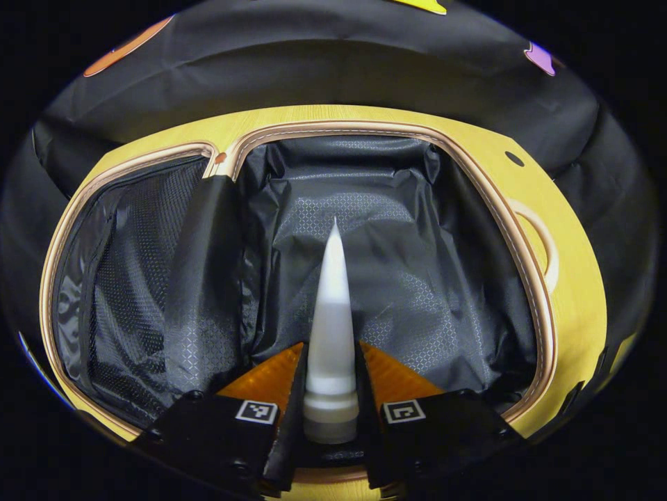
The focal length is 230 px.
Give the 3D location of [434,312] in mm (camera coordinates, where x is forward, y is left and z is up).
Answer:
(164, -84, -57)

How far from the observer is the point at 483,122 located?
37.8cm

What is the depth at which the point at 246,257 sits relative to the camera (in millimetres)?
160

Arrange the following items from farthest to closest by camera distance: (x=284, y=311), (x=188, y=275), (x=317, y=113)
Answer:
(x=317, y=113) → (x=284, y=311) → (x=188, y=275)

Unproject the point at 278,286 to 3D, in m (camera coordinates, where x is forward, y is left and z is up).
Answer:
(0.161, 0.041, -0.030)

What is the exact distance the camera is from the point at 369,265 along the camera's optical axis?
180 mm

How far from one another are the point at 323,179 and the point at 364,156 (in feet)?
0.17

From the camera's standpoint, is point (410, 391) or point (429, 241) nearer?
point (410, 391)

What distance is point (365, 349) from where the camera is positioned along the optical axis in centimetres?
12.2

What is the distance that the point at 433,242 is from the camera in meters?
0.20

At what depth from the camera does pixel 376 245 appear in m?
0.19

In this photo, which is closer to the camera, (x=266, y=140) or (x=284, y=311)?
(x=284, y=311)

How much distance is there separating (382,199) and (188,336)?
205mm

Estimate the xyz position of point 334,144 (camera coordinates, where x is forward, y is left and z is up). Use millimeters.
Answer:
(198, -1, 120)

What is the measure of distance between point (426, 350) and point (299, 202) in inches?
7.19

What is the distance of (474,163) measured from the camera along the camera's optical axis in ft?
0.52

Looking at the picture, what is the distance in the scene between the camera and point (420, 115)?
1.218ft

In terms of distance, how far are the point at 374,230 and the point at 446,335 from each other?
12.2 cm

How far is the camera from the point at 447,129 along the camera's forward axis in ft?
1.18

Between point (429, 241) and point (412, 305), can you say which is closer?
point (412, 305)

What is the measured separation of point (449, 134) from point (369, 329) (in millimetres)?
442

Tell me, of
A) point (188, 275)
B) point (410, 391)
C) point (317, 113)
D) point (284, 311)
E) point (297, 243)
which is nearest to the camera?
point (410, 391)

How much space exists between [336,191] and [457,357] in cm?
20.5
